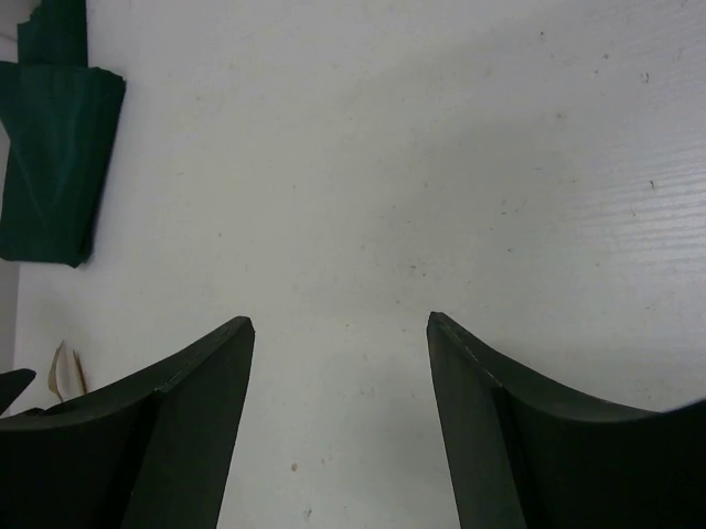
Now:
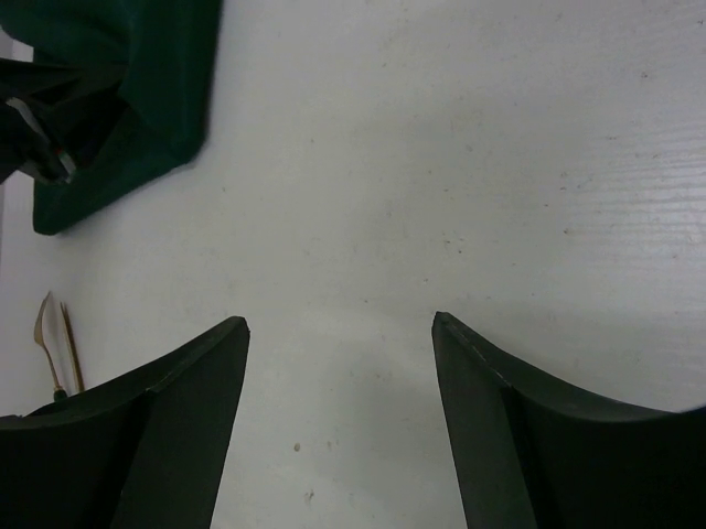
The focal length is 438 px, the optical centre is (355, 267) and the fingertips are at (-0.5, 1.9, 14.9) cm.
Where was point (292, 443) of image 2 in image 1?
[290, 464]
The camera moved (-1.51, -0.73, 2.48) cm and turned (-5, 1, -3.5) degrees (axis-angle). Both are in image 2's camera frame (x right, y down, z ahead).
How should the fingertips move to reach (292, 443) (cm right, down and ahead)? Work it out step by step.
Same point in image 1: (290, 464)
Lens distortion: small
Corrected for the turn = (290, 464) rotated by (5, -1, 3.5) degrees = (274, 416)
Parallax in y = 416 - 443 = -27 px
Pixels from centre = 416 - 267 = 149 px
Depth = (focal length * move down - pixels from centre * move ahead) / parallax = (438 * (-0.73) - 149 * 2.48) / (-27) = (-319.74 - 369.52) / (-27) = -689.26 / (-27) = 25.5 cm
Right of the camera = (x - centre x) * depth / focal length = (292 - 355) * 25.5 / 438 = -3.7 cm
Down from the camera = (y - centre y) * depth / focal length = (443 - 267) * 25.5 / 438 = 10.2 cm
Offset = (right, down, depth) - fingertips = (-3.7, 10.2, 25.5) - (-0.5, 1.9, 14.9) = (-3.2, 8.3, 10.6) cm
Between the fingers? no
